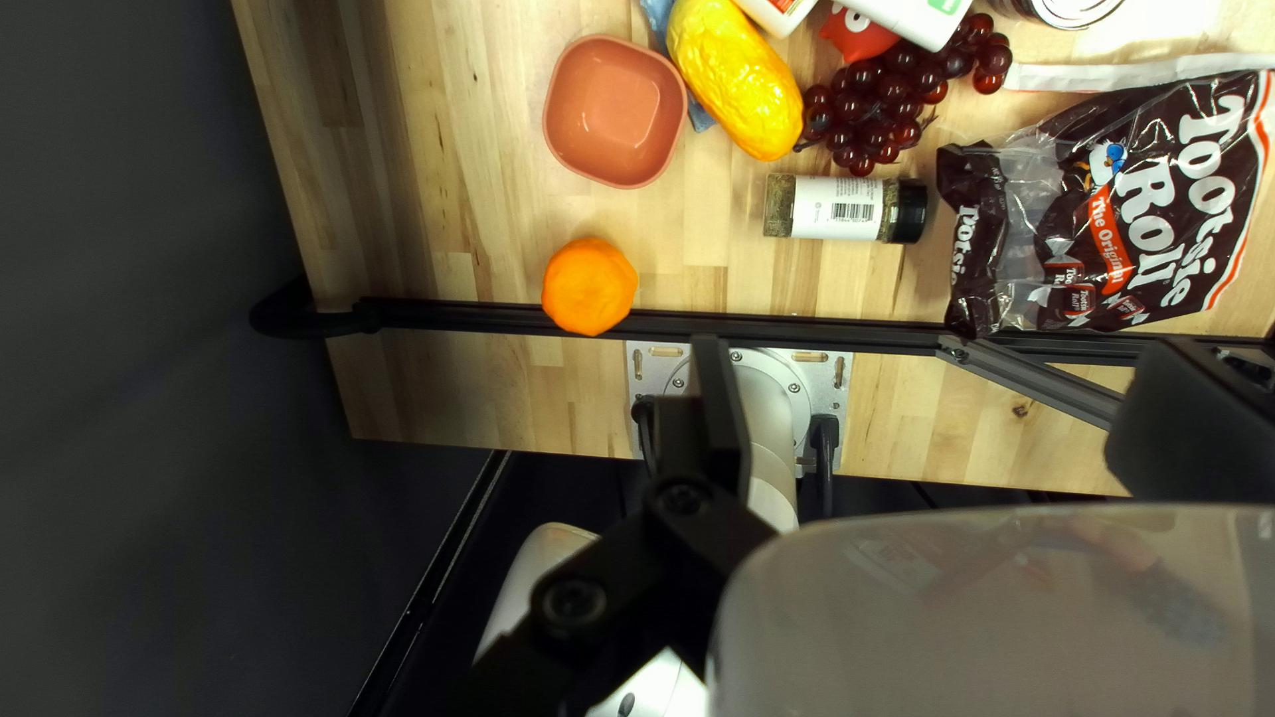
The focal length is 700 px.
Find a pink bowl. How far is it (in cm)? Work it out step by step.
Position in the image: (617, 90)
Edge pixels: (591, 178), (635, 44)
Apparent span = sqrt((635 - 591)^2 + (178 - 44)^2) = 141 px
Physical span: about 9.5 cm
Depth = focal length * physical span / apparent span = 700 * 9.5 / 141 = 47.2 cm
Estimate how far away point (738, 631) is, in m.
0.070
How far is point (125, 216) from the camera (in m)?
0.480
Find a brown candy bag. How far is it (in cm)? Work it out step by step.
Position in the image: (1104, 205)
Edge pixels: (1092, 97), (1128, 325)
Apparent span = sqrt((1128 - 1092)^2 + (325 - 97)^2) = 231 px
Physical span: about 15.4 cm
Depth = focal length * physical span / apparent span = 700 * 15.4 / 231 = 46.7 cm
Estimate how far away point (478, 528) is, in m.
1.000
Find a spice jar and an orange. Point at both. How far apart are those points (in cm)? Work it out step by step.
Spice jar: at (821, 208), depth: about 47.3 cm
Orange: at (591, 275), depth: about 51.7 cm
Offset in the image plane: about 16.2 cm
Depth offset = 51.7 - 47.3 = 4.4 cm
Straight-line distance = sqrt(offset in the image plane^2 + depth offset^2) = sqrt(16.2^2 + 4.4^2) = 16.8 cm
